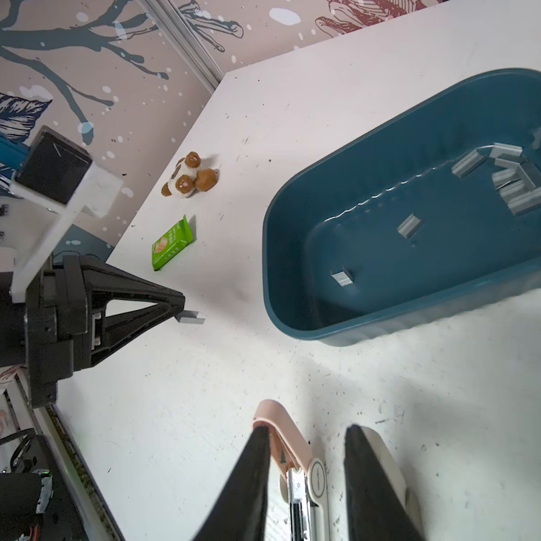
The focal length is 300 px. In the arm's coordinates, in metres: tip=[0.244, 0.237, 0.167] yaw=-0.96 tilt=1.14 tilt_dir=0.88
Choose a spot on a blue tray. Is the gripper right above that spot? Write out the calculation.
Blue tray: pixel (460, 253)
Spot straight below the gripper: (419, 464)
Offset right in the image ≈ 0.064 m
Offset up in the image ≈ 0.137 m
Image right, in the arm's axes = (cos(yaw), sin(yaw)) = (cos(-0.96), sin(-0.96)) = (0.574, -0.819)
Image up, in the arm's axes = (-sin(yaw), cos(yaw)) = (0.819, 0.574)
Move = offset right × image right + offset up × image up = 0.064 × (0.574, -0.819) + 0.137 × (0.819, 0.574) = (0.149, 0.026) m
New position = tip + move = (0.244, 0.237) + (0.149, 0.026) = (0.393, 0.263) m
Length of the move = √(0.149² + 0.026²) = 0.151 m
Lined up (within 0.02 m)? 0.151 ≥ 0.02, so no
